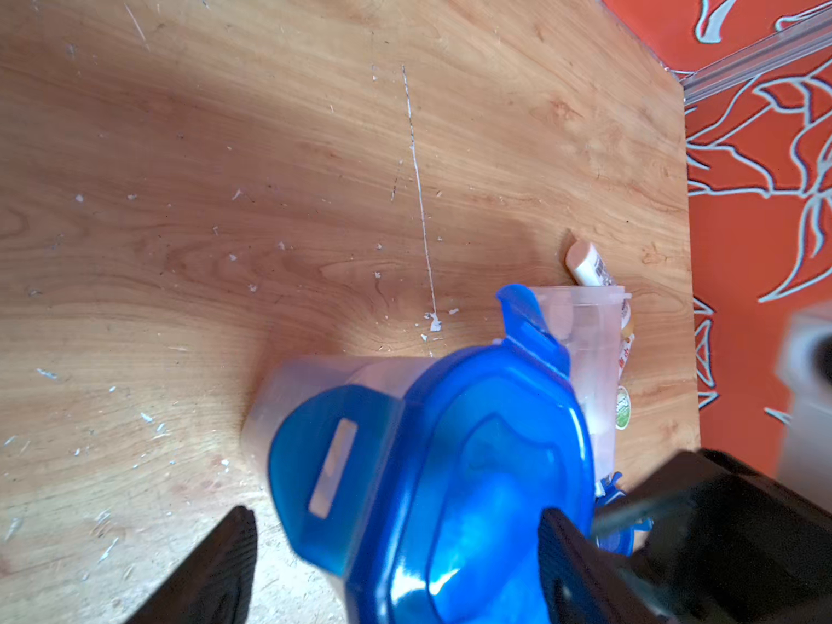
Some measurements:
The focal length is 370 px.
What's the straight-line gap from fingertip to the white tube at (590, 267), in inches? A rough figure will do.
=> 13 inches
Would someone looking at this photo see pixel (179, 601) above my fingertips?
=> no
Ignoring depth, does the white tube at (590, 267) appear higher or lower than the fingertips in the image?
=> higher
